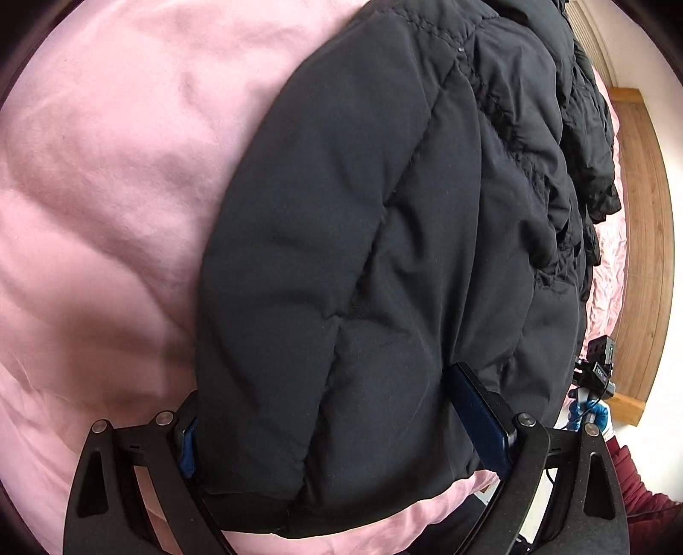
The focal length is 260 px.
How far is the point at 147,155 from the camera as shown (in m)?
0.06

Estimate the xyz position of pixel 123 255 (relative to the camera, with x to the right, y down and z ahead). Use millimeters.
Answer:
(-74, -11, 64)

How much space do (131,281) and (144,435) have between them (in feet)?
0.17

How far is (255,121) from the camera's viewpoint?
0.233 feet

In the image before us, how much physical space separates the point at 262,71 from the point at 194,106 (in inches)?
1.09

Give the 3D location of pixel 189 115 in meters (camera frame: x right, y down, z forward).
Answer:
(-0.051, -0.057, 0.061)

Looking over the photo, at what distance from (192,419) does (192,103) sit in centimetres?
10.2

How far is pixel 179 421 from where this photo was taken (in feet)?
0.20

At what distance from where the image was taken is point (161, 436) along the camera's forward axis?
2.11 inches

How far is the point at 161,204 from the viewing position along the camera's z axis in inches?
2.54

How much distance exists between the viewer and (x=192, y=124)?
2.44 inches

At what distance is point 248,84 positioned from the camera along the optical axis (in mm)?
66

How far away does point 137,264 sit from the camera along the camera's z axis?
6.7cm

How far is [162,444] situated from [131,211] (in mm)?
70

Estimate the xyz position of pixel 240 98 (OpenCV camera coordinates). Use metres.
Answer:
(-0.036, -0.064, 0.066)

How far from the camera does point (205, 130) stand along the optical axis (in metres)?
0.07
